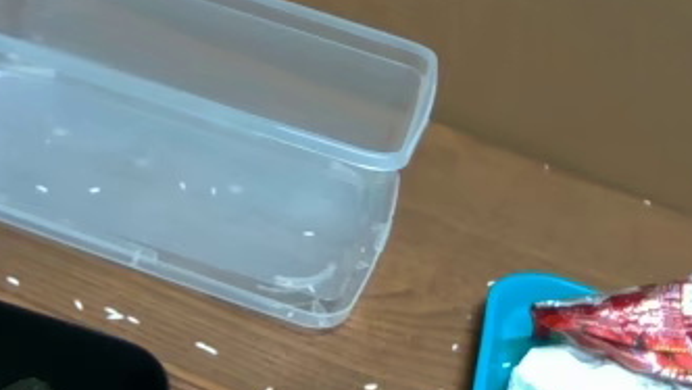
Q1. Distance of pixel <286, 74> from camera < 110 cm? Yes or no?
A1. yes

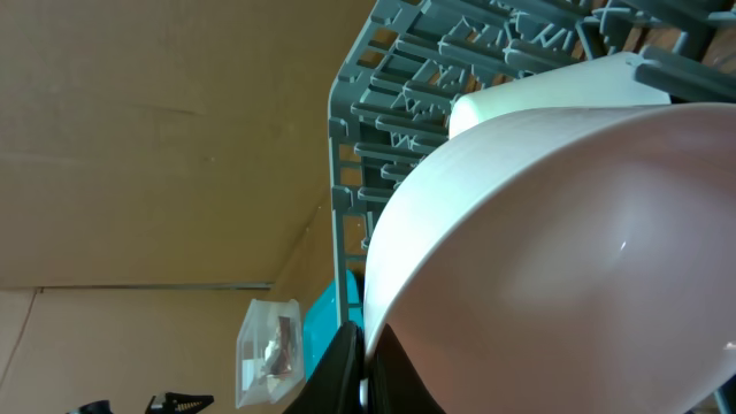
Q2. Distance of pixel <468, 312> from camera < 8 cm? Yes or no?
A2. no

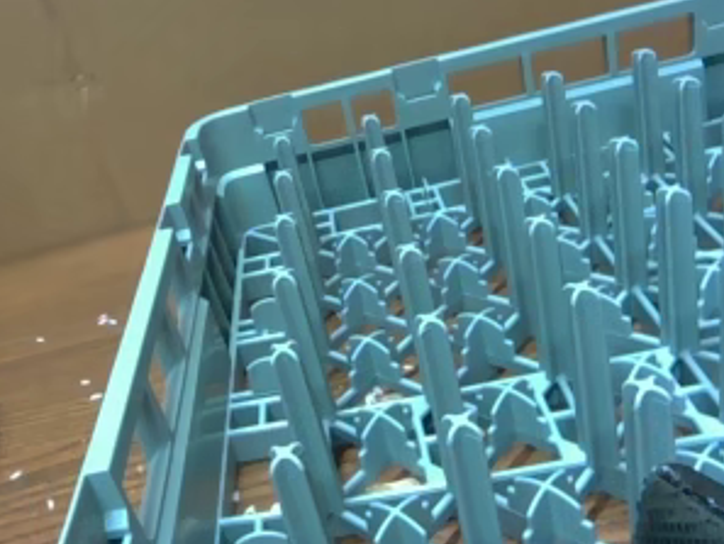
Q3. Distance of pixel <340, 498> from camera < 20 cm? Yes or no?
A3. no

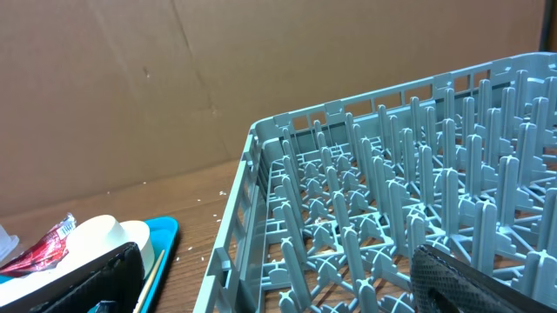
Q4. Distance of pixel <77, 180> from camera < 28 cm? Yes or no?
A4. no

